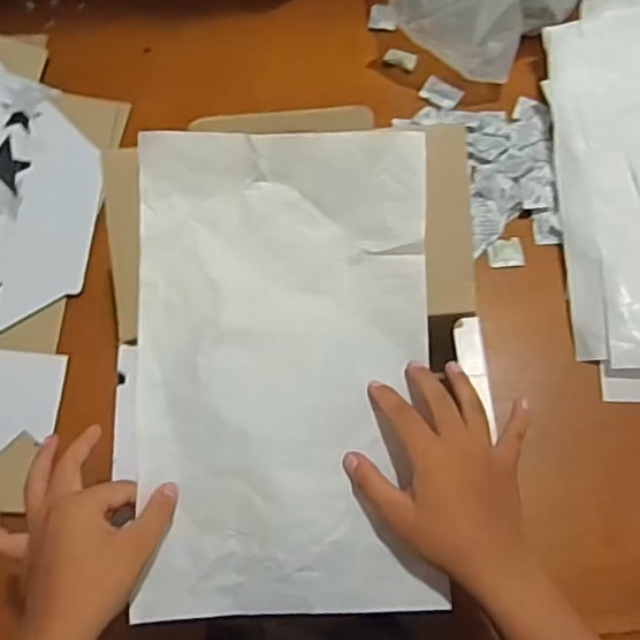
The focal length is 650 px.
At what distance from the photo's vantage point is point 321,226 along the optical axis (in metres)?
0.496

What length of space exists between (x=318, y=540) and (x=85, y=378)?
0.287 metres

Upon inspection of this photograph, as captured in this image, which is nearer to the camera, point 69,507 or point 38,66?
point 69,507

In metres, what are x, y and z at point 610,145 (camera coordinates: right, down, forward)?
(0.281, -0.168, 0.629)

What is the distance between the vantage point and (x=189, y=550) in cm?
43.9

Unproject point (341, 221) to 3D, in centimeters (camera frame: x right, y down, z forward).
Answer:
(1.6, -7.5, 49.6)

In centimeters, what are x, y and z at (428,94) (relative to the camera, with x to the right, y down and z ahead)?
(11.5, -23.8, 68.8)

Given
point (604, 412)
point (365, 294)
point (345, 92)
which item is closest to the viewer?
point (365, 294)

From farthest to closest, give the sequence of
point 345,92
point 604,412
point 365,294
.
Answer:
point 345,92
point 604,412
point 365,294

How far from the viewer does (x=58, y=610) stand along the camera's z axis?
14.71 inches

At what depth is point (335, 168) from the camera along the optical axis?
489mm

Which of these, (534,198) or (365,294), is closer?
(365,294)

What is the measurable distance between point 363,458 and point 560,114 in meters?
0.410

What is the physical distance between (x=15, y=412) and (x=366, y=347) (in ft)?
1.090

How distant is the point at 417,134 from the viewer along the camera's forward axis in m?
0.483

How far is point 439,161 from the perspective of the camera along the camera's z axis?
483mm

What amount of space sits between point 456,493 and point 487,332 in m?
0.240

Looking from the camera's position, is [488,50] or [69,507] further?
[488,50]

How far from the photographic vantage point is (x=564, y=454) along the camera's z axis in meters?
0.564

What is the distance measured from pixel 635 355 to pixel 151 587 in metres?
0.439

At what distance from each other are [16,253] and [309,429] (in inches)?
14.19

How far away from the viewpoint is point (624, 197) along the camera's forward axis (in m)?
0.612

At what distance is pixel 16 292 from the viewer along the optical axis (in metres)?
0.624
